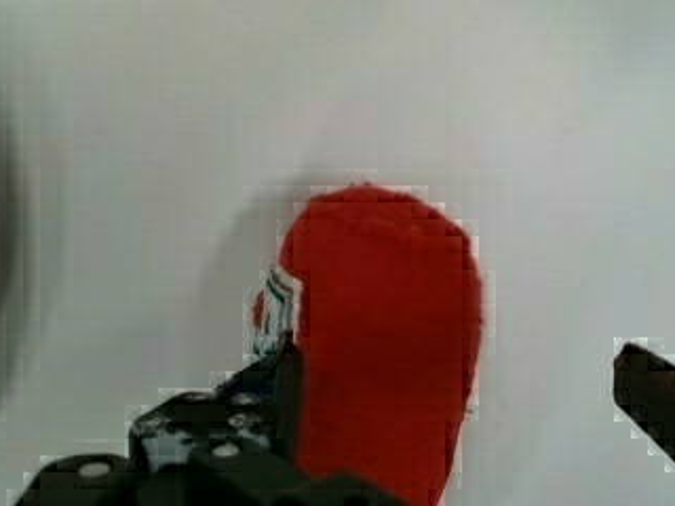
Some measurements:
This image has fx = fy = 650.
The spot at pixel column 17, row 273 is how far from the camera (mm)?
186
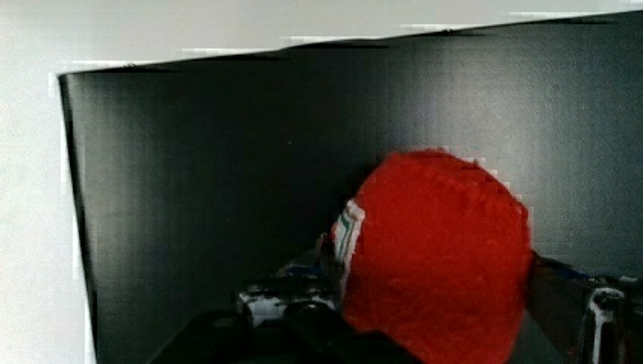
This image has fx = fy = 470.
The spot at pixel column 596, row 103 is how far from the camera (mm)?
196
